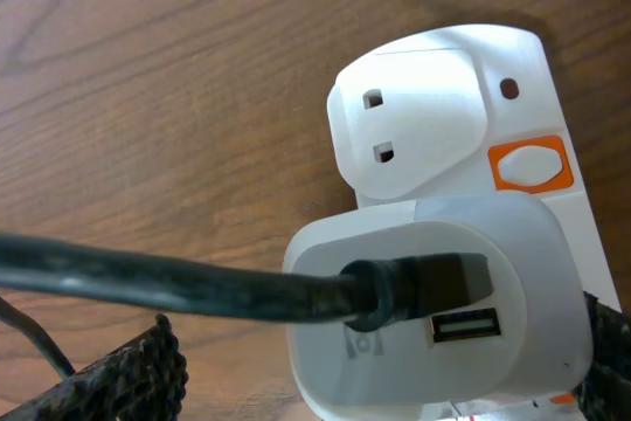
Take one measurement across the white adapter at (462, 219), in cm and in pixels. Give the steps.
Physical size ~ 8.4 cm
Edge pixels: (284, 264), (584, 189)
Size in pixels = sqrt((584 - 284)**2 + (264 - 189)**2) = 309 px
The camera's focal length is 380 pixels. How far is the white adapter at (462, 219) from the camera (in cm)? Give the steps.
Distance = focal length * physical size / size in pixels = 380 * 8.4 / 309 = 10.3 cm
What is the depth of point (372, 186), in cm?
11.8
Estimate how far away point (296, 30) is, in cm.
17.2
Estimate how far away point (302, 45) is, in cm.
17.0
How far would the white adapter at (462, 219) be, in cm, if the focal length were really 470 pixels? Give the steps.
Distance = focal length * physical size / size in pixels = 470 * 8.4 / 309 = 12.8 cm
